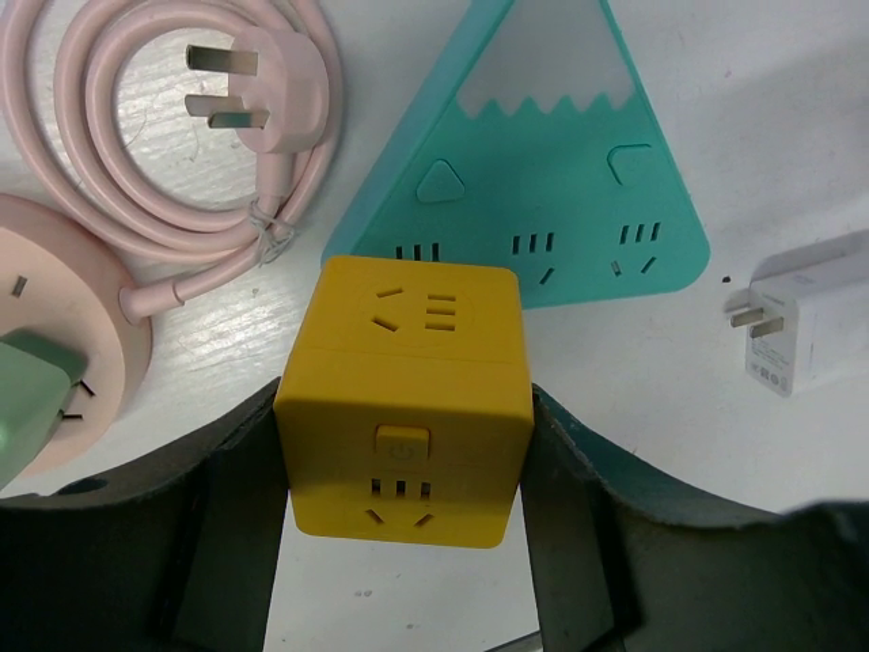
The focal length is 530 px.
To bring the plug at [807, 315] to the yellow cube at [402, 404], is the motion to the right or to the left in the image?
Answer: left
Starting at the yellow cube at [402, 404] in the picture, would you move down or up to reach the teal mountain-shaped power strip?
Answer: up
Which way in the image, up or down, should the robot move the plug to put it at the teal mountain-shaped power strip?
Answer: up
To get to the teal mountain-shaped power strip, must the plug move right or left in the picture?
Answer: left
